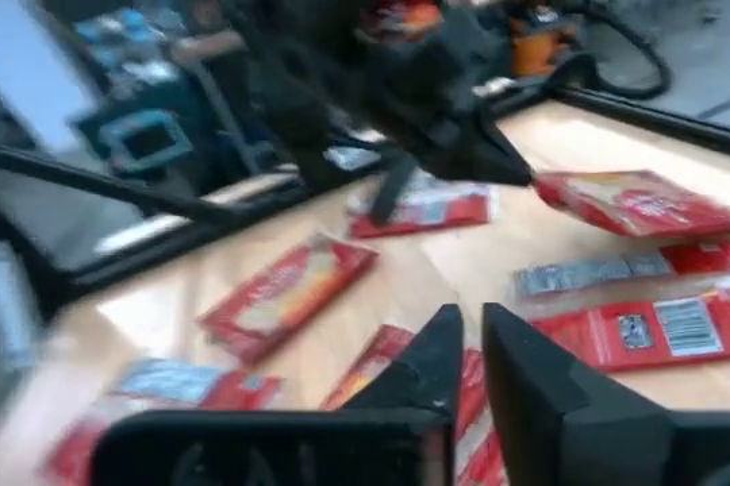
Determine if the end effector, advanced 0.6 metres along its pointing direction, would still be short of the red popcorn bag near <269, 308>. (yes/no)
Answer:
No
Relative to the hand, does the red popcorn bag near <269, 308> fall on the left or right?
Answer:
The answer is left.
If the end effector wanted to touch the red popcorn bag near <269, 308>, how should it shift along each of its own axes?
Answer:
It's 0.151 metres left, 0.134 metres down and 0.250 metres forward in the gripper's frame.
